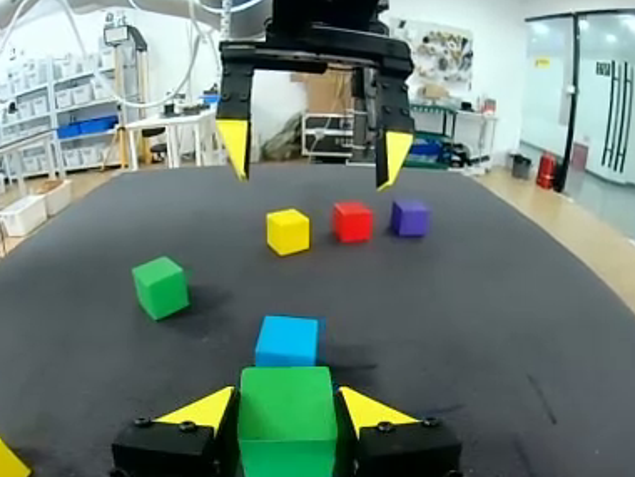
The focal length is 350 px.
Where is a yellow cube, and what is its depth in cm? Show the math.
Location: (286, 226)
Edges: (285, 209), (291, 253)
Apparent size = sqrt((291 - 285)^2 + (253 - 209)^2) = 44 px
True size: about 4.0 cm
Depth = focal length * true size / apparent size = 350 * 4.0 / 44 = 31.8 cm
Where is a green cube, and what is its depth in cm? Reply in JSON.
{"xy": [286, 422], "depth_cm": 9.3}
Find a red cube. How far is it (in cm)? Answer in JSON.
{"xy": [353, 218], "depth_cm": 33.8}
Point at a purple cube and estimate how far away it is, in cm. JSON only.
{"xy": [410, 221], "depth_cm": 35.4}
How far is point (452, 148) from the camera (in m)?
3.95
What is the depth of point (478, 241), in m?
0.35
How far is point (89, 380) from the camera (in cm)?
17.7
